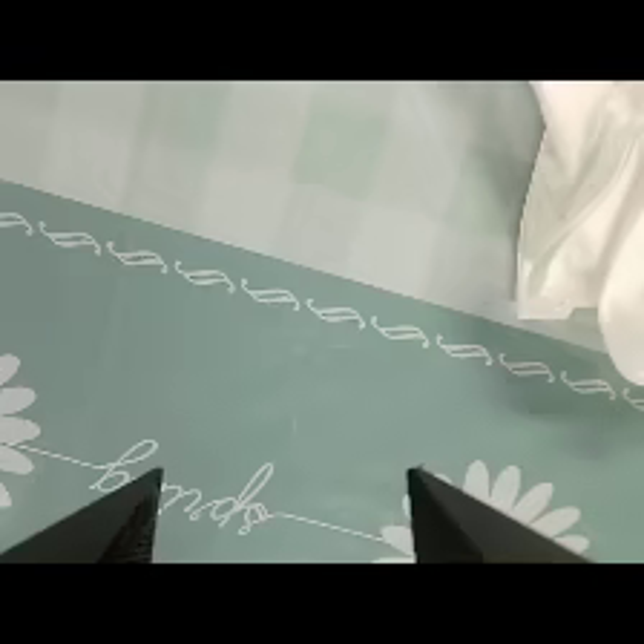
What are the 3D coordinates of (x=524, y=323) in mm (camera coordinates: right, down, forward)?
(130, -18, 350)

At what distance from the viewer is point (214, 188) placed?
0.333 meters

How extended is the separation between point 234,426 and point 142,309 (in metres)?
0.081

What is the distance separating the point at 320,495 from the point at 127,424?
4.49 inches

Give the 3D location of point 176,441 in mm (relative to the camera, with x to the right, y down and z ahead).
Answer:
(-57, 46, 363)

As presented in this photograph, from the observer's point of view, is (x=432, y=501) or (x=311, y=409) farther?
(x=311, y=409)

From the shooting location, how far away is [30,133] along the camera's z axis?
328 millimetres

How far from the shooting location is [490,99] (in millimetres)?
324

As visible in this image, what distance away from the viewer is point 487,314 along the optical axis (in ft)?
1.144

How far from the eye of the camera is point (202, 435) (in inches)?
14.25

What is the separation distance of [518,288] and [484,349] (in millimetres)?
36

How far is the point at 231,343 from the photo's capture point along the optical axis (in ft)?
1.152

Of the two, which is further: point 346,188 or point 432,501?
point 346,188

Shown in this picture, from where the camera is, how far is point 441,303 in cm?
34.7

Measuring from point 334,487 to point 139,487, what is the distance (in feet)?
0.684

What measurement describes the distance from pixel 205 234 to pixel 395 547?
20.5 cm

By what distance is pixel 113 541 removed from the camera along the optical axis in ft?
0.497

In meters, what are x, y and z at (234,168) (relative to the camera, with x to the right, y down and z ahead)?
(-0.023, -0.096, 0.331)

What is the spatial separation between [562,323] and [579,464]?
0.266 ft

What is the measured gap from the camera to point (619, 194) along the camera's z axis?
0.335 metres
